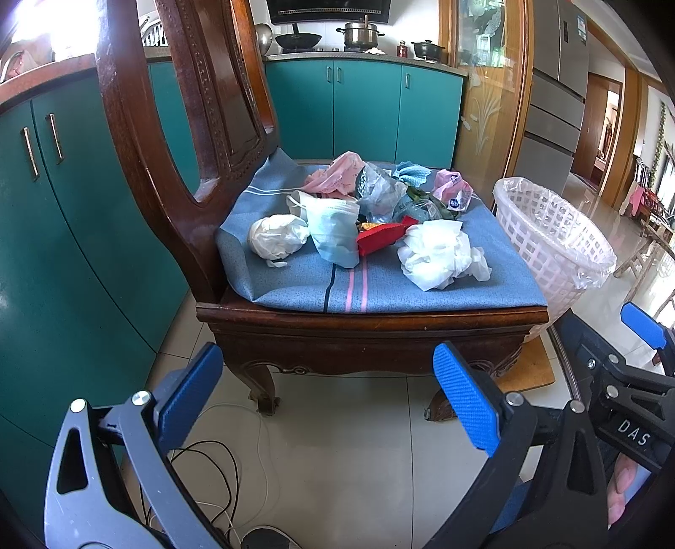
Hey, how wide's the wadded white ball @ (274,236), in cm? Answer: 6.2 cm
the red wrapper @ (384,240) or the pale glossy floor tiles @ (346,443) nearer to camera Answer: The red wrapper
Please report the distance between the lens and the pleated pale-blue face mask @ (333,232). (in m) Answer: 0.265 m
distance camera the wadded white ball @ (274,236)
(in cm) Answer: 28.3 cm
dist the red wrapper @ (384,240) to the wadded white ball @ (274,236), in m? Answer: 0.119 m
